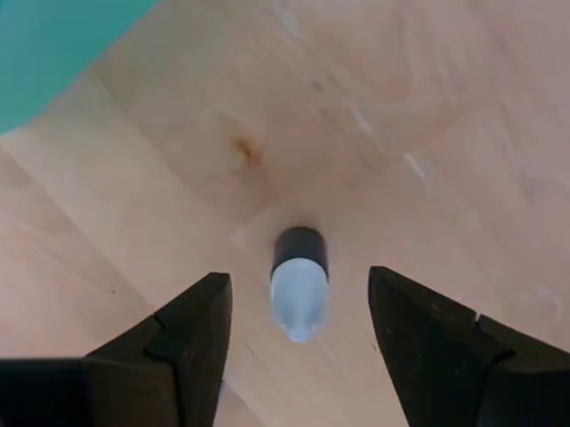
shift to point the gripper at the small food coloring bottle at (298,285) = Left: 0.1 cm and down: 0.4 cm
